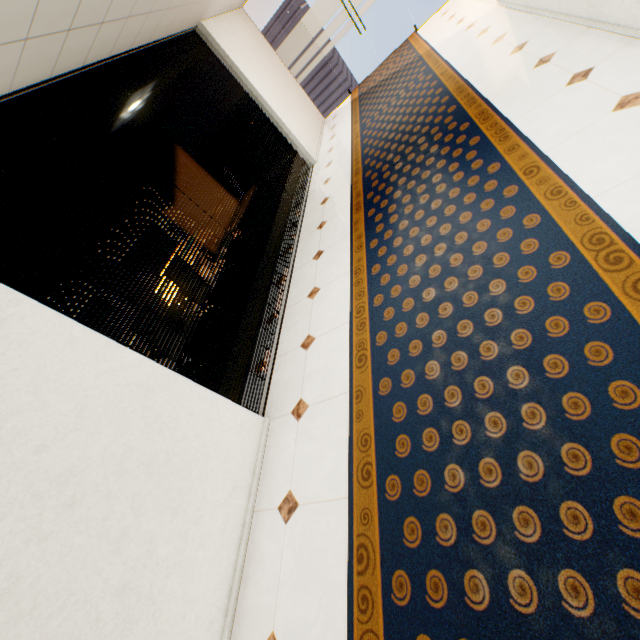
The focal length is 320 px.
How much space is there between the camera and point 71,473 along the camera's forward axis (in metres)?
1.77

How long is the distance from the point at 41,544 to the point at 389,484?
1807 mm

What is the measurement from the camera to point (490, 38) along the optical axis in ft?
14.7

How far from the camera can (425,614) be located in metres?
1.43

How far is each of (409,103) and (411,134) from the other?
3.92 feet

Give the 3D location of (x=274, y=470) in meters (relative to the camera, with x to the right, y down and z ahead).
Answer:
(-0.37, 1.22, 2.58)

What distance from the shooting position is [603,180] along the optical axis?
6.72ft

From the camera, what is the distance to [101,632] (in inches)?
63.4

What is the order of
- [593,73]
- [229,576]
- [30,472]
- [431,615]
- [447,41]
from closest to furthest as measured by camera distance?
[431,615] < [30,472] < [229,576] < [593,73] < [447,41]

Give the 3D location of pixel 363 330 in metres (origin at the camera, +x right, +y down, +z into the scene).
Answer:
(0.38, 0.09, 2.79)

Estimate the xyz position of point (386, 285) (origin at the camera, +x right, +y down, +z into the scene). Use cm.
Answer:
(61, -32, 293)

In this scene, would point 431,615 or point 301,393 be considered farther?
point 301,393

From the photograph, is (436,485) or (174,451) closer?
(436,485)

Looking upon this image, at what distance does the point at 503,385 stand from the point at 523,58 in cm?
395

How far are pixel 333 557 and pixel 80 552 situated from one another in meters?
1.35

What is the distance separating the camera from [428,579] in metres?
1.49

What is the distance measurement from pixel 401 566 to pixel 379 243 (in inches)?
108

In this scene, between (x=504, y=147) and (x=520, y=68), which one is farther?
(x=520, y=68)

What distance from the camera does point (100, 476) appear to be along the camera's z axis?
1.86 metres

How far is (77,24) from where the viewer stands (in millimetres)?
2598

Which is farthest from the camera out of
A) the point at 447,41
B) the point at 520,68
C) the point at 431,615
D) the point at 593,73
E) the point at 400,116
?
the point at 447,41

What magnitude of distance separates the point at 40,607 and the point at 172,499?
71cm

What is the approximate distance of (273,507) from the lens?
7.79 ft
